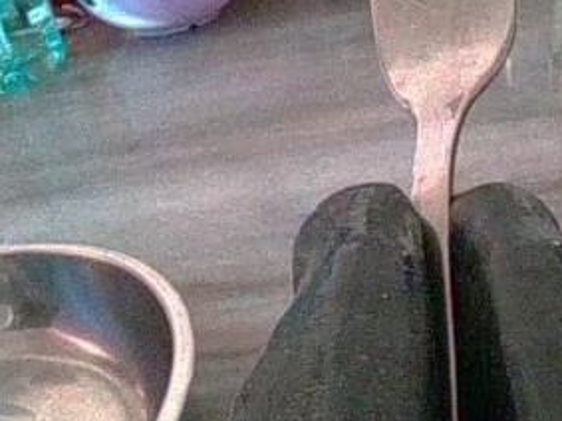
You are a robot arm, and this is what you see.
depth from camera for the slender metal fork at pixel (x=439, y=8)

4.8 inches or so.

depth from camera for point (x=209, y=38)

21.6 inches or so.

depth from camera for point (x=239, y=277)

11.1 inches or so.

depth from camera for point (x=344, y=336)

2.6 inches or so.

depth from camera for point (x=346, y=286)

2.8 inches or so.

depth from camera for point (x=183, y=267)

11.7 inches or so.

